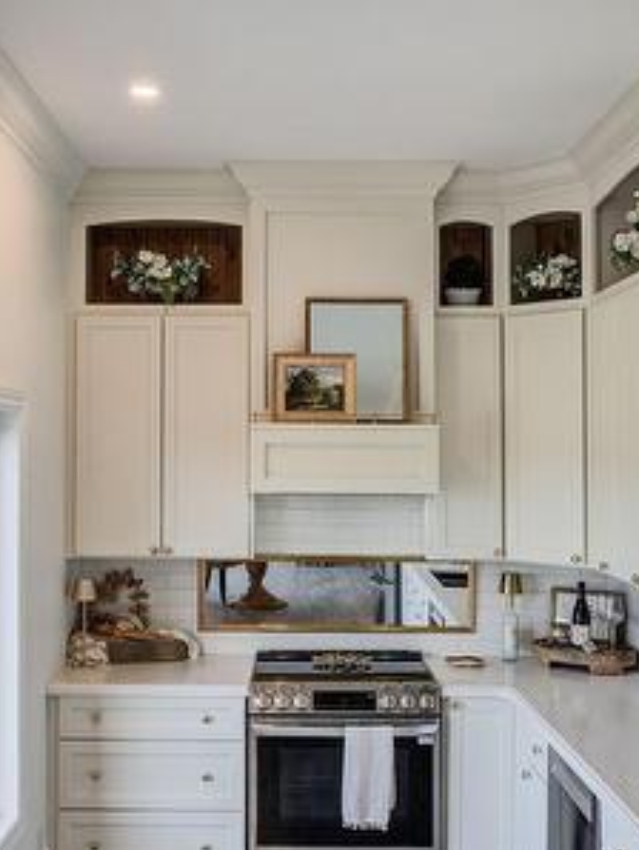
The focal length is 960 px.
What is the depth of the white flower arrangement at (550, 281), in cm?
411.3
